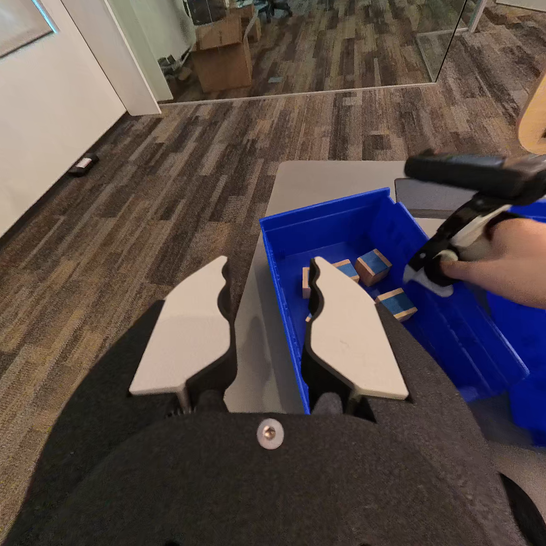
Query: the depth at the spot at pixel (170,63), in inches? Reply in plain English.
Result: The spot at pixel (170,63) is at a depth of 115.0 in.
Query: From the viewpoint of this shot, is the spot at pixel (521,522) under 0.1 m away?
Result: no
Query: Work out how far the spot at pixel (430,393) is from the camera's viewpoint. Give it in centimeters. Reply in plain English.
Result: The spot at pixel (430,393) appears at a camera distance of 6.2 cm.
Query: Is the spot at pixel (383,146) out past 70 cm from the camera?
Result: yes
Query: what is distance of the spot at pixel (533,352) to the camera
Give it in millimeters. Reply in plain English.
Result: Relative to the camera, the spot at pixel (533,352) sits at a depth of 272 mm.
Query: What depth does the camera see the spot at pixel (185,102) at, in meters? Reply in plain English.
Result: The depth of the spot at pixel (185,102) is 2.659 m.
